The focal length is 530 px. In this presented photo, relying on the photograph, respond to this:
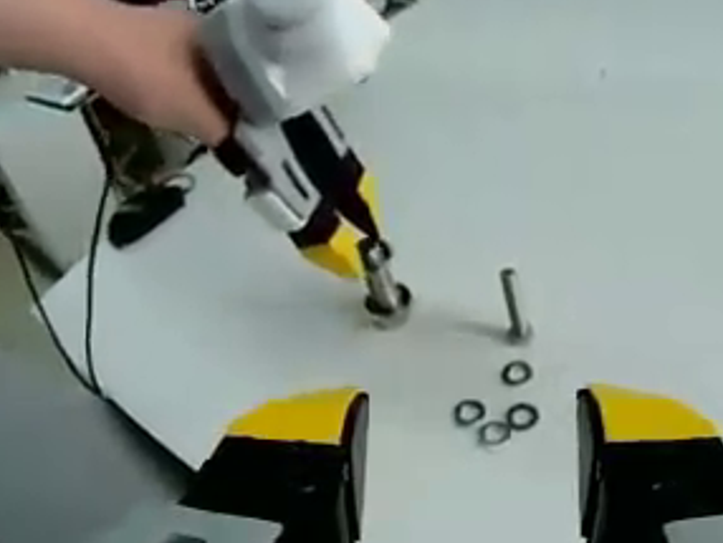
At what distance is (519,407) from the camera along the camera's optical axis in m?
0.307

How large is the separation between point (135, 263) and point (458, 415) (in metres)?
0.417

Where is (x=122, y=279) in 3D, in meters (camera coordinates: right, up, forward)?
(-0.267, -0.019, 0.559)

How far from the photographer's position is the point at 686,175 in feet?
1.309

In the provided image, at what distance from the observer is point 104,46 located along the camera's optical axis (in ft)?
0.780

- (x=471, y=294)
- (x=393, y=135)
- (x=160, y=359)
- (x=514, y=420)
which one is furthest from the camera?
(x=393, y=135)

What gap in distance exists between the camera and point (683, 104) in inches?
18.75

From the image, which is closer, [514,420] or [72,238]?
[514,420]

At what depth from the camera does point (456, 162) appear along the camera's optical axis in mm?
530

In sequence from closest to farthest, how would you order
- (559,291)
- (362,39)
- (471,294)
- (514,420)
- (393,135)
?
(362,39) < (514,420) < (559,291) < (471,294) < (393,135)

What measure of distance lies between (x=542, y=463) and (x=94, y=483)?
0.321 metres

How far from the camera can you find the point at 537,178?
1.533 ft

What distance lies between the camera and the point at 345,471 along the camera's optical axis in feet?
0.290

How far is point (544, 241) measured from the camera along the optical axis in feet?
1.327

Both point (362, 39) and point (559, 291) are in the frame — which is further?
point (559, 291)

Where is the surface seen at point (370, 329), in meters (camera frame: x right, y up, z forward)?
(0.006, -0.043, 0.396)

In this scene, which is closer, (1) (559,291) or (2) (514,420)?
(2) (514,420)

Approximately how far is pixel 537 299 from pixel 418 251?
0.381 feet

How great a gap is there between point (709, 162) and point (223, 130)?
15.92 inches

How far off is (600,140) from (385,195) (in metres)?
0.222

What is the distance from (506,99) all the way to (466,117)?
0.191 feet

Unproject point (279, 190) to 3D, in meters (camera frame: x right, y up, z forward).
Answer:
(-0.045, 0.043, 0.290)

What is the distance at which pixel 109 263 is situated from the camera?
0.592m
